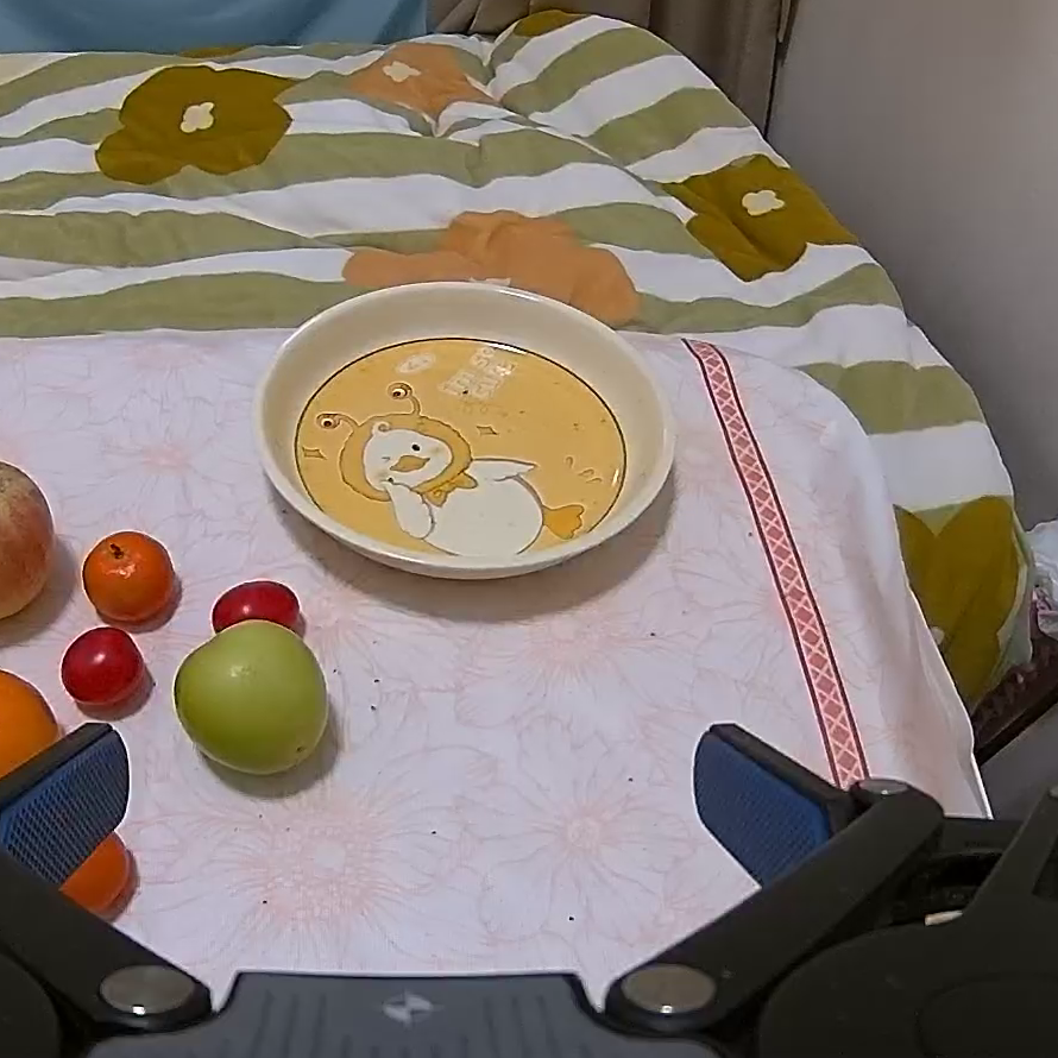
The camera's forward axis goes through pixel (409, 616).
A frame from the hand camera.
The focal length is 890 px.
(1) position of the green apple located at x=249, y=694 wrt camera, x right, y up, z forward, units cm?
Solution: -5.3, -5.7, 29.7
(2) Estimate the camera-relative 3D coordinates of the yellow cartoon duck. Units: cm. Axes: x right, y up, z forward.
Solution: 3.2, 0.9, 40.4
